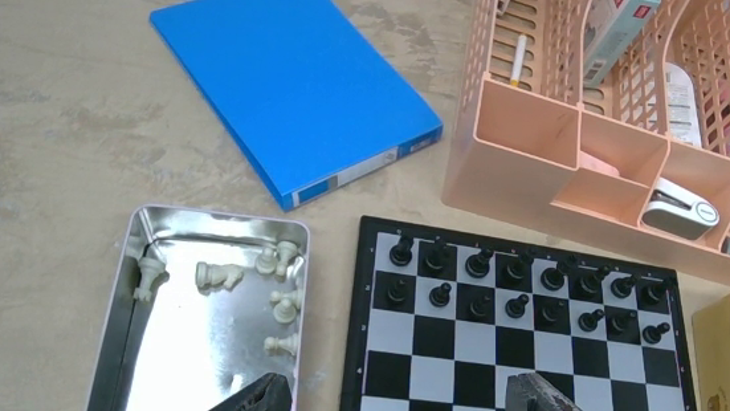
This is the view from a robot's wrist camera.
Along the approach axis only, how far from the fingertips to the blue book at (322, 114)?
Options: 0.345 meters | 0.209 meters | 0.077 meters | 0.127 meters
0.345 meters
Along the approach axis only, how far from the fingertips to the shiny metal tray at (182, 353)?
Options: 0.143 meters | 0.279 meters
0.143 meters
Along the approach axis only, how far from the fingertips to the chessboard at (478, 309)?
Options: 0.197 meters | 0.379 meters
0.197 meters
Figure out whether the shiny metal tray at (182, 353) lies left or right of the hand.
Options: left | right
left
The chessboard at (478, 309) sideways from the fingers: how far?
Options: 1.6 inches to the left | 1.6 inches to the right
1.6 inches to the right
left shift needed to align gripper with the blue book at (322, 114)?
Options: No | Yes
Yes
